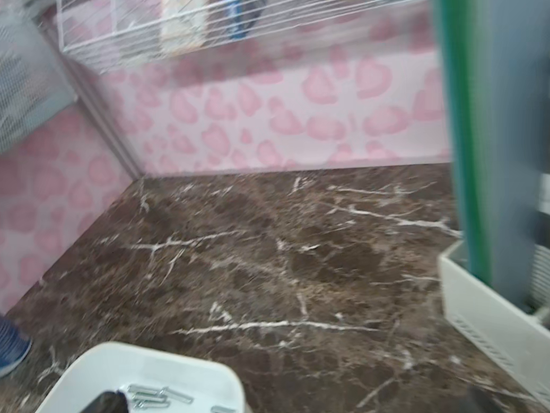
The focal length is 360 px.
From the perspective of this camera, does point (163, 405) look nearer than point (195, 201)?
Yes

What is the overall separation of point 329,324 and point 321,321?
0.035 ft

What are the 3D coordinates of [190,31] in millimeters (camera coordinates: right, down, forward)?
(-105, -206, 455)

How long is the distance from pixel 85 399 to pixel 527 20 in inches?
20.40

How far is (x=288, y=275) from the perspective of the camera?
0.48m

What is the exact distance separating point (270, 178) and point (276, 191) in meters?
0.05

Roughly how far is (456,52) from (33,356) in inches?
26.35

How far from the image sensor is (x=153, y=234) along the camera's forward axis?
0.69 metres

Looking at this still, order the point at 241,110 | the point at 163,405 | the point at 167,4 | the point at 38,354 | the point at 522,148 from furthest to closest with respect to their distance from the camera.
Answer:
the point at 241,110 > the point at 38,354 > the point at 167,4 > the point at 163,405 > the point at 522,148

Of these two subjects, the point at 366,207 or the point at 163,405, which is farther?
the point at 366,207

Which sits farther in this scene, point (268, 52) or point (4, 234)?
point (4, 234)

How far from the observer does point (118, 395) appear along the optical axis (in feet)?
0.30

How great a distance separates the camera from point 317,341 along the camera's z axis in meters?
0.40

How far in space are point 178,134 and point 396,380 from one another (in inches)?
25.59

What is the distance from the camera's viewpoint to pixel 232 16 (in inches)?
16.12

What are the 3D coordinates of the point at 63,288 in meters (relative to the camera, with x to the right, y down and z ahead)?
(-0.391, 0.142, 0.671)

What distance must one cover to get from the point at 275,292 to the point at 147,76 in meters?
0.52

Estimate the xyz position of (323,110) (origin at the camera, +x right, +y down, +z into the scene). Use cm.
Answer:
(8.3, -15.1, 60.7)

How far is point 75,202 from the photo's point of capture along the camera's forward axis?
0.84m

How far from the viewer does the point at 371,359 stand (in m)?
0.36

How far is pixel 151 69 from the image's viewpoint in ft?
2.39

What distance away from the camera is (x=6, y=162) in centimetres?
73.0

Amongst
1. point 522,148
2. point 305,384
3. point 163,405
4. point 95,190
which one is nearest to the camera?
point 522,148
